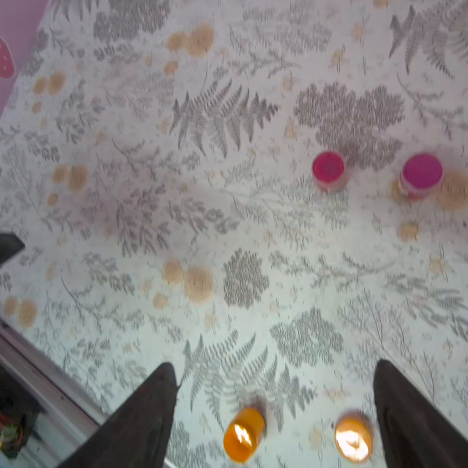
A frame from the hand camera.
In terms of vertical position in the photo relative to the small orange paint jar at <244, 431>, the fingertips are further up.
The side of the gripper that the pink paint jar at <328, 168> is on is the right.
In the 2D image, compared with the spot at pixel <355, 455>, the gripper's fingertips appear higher.
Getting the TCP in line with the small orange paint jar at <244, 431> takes 2.8 centimeters left and 18.2 centimeters down.
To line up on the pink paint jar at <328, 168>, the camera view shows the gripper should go up.
